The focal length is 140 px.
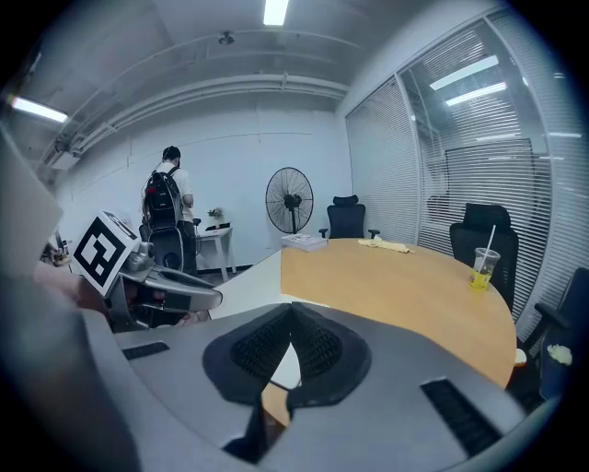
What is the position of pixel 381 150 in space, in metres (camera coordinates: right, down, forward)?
(1.020, -0.952, 1.311)

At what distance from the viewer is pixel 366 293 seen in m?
0.361

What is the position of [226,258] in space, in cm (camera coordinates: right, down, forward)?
(-106.5, 41.0, 209.2)

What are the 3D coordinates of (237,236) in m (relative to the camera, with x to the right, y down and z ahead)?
(-0.855, 0.053, 2.065)

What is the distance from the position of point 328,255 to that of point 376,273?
25.4cm

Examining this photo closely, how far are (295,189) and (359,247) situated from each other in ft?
3.781

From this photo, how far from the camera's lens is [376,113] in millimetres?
1194

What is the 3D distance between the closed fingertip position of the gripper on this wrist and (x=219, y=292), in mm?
120

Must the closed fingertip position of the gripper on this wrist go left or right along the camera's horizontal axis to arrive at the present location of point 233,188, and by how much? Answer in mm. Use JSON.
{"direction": "left", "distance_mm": 881}

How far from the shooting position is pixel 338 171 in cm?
207.8

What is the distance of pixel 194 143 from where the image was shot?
5.410 feet

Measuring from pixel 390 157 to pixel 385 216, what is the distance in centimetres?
66.3

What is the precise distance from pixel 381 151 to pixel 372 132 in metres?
0.317

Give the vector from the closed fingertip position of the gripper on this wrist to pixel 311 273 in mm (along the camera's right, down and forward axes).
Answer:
(77, 101, 410)

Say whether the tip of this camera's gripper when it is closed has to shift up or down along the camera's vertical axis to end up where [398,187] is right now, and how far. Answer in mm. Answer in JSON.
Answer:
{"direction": "up", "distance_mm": 521}

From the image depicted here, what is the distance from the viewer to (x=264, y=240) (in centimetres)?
215.9

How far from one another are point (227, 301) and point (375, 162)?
6.305 ft

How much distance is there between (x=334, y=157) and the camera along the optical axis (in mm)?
2054

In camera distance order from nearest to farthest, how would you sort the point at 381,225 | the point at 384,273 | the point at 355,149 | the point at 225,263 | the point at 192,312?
1. the point at 192,312
2. the point at 384,273
3. the point at 381,225
4. the point at 355,149
5. the point at 225,263

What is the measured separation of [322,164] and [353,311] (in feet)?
7.215

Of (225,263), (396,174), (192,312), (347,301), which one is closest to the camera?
(192,312)

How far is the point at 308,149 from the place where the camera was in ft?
6.585

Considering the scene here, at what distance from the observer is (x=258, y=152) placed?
189.3cm

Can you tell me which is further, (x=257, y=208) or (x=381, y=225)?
(x=257, y=208)

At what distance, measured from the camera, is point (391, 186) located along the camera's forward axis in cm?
128.5

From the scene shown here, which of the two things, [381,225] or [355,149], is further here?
[355,149]

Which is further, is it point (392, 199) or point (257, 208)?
point (257, 208)
